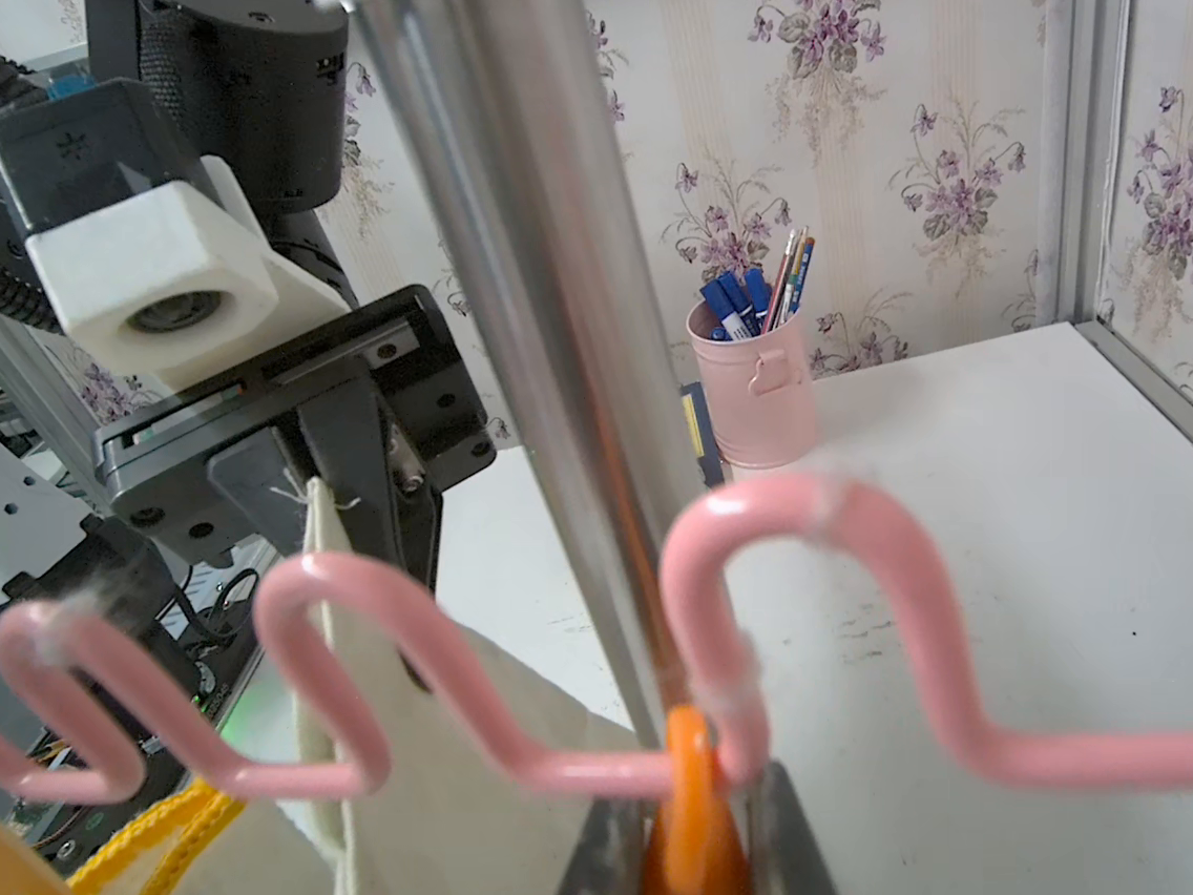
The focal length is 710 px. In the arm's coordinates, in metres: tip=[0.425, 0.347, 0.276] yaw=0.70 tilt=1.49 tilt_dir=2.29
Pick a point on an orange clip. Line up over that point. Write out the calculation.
Orange clip: pixel (697, 871)
Where the gripper would land: (692, 801)
Gap right in the picture ≈ 0.003 m
Gap up in the picture ≈ -0.017 m
Picture right, in the arm's axes = (cos(yaw), sin(yaw)) = (cos(0.70), sin(0.70)) = (0.765, 0.644)
Picture up, in the arm's axes = (-sin(yaw), cos(yaw)) = (-0.644, 0.765)
Move = gap right * picture right + gap up * picture up = 0.003 * (0.765, 0.644) + (-0.017) * (-0.644, 0.765) = (0.013, -0.011) m
New position = tip + move = (0.425, 0.347) + (0.013, -0.011) = (0.438, 0.336) m
Distance to move = sqrt(0.013^2 + (-0.011)^2) = 0.017 m
Lined up already (within 0.02 m)? 0.017 < 0.02, so yes
